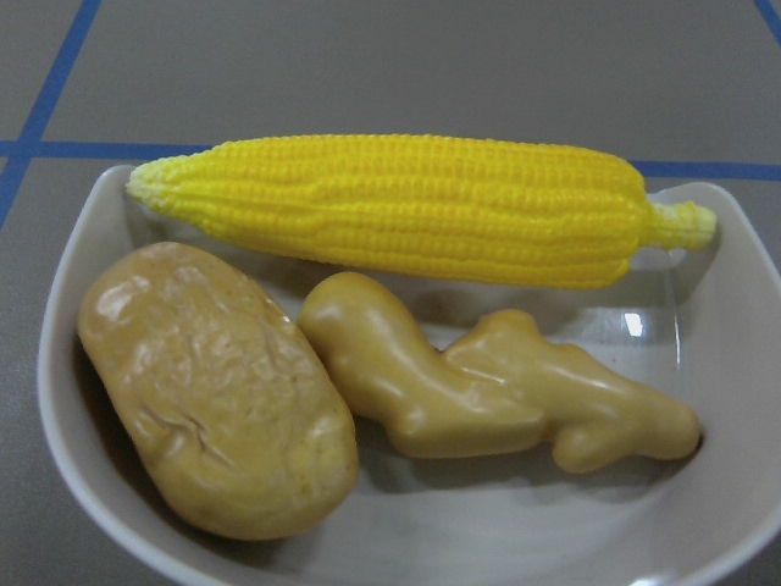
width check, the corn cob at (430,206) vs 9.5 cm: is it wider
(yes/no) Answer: No
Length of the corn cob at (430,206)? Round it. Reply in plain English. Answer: I'd guess 20 cm.
